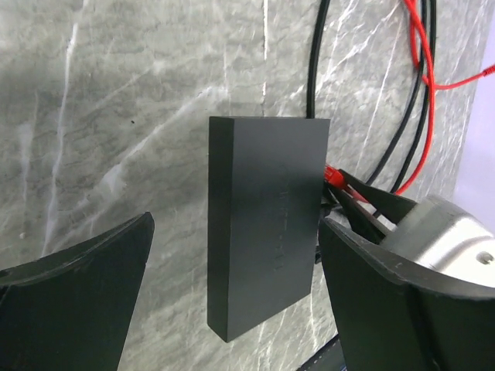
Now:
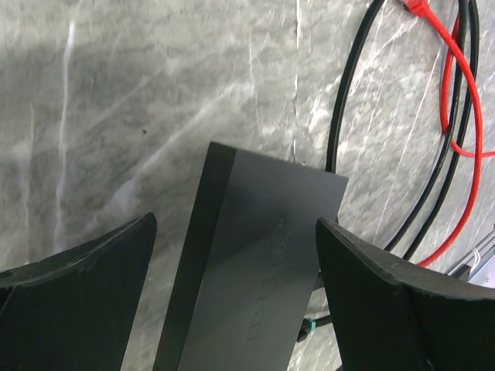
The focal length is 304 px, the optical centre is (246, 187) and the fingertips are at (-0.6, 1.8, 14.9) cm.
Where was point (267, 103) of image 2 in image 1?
[239, 105]
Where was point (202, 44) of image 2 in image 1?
[184, 50]
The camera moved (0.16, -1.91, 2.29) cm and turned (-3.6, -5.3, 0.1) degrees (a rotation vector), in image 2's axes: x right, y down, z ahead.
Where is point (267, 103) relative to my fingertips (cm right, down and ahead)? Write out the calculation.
Same point in image 1: (239, 105)
Lens distortion: small
Corrected for the turn = (239, 105) rotated by (3.6, 5.3, -0.1) degrees = (267, 84)
Shift in y = 84 - 103 = -19 px
Pixels from centre = 84 - 187 = -103 px
Depth = (focal length × move down - pixels from centre × move ahead) / shift = (304 × (-1.91) - (-103) × 2.29) / (-19) = (-580.64 - (-235.87)) / (-19) = -344.77 / (-19) = 18.1 cm
Right of the camera = (x - centre x) × depth / focal length = (267 - 246) × 18.1 / 304 = 1.3 cm
Down from the camera = (y - centre y) × depth / focal length = (103 - 187) × 18.1 / 304 = -5.0 cm
From the fingertips = (right, down, depth) - fingertips = (1.3, -5.0, 18.1) - (-0.6, 1.8, 14.9) = (1.9, -6.8, 3.2) cm
If I closed now, would that point be between the fingertips? no
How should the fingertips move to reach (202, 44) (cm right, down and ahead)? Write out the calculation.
Same point in image 1: (184, 50)
Lens distortion: small
Corrected for the turn = (184, 50) rotated by (3.6, 5.3, -0.1) degrees = (211, 29)
Shift in y = 29 - 44 = -15 px
Pixels from centre = 29 - 187 = -158 px
Depth = (focal length × move down - pixels from centre × move ahead) / shift = (304 × (-1.91) - (-158) × 2.29) / (-15) = (-580.64 - (-361.82)) / (-15) = -218.82 / (-15) = 14.6 cm
Right of the camera = (x - centre x) × depth / focal length = (202 - 246) × 14.6 / 304 = -2.1 cm
Down from the camera = (y - centre y) × depth / focal length = (44 - 187) × 14.6 / 304 = -6.9 cm
From the fingertips = (right, down, depth) - fingertips = (-2.1, -6.9, 14.6) - (-0.6, 1.8, 14.9) = (-1.5, -8.7, -0.3) cm
If I closed now, would that point be between the fingertips? no
